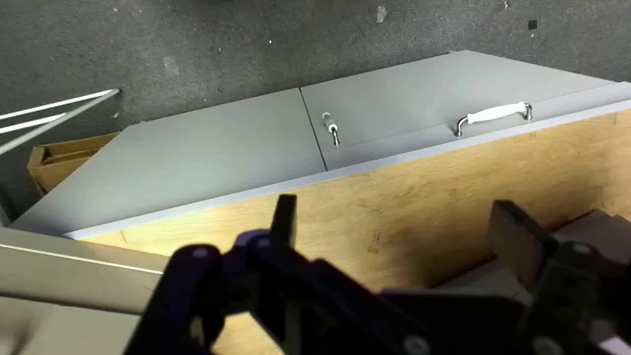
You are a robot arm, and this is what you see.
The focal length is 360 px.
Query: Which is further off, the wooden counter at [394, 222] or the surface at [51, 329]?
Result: The wooden counter at [394, 222].
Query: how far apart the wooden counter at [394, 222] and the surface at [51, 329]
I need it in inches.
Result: ~18.8 in.
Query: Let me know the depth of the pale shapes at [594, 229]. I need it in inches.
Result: ~22.8 in.
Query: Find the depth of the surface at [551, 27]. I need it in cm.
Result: ~148.3 cm.
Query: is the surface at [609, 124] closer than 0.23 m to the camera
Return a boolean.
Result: False
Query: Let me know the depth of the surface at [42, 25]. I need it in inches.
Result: ~51.1 in.
